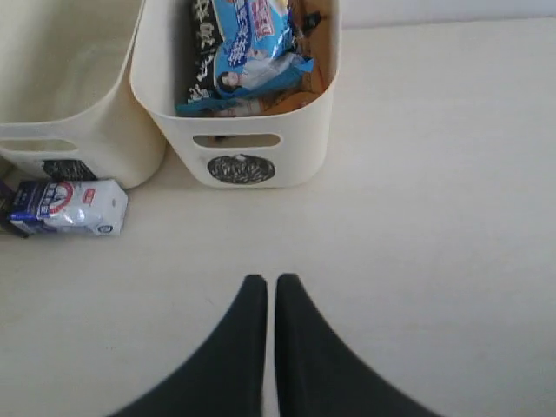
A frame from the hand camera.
<question>How far would I have to move to get from the blue-white bag @ (256, 44) to the blue-and-white carton @ (68, 207) in a straight line? Answer in a sentence.</question>
<answer>The straight-line distance between the blue-white bag @ (256, 44) and the blue-and-white carton @ (68, 207) is 0.245 metres.</answer>
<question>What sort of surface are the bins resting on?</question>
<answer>They are resting on a plain, pale, flat surface.</answer>
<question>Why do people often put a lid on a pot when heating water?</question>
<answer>A lid keeps the heat in, so the water boils sooner.</answer>
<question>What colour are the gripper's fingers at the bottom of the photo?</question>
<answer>Black</answer>
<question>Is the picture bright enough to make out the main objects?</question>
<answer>Yes, the scene is evenly lit and the main objects are easy to make out.</answer>
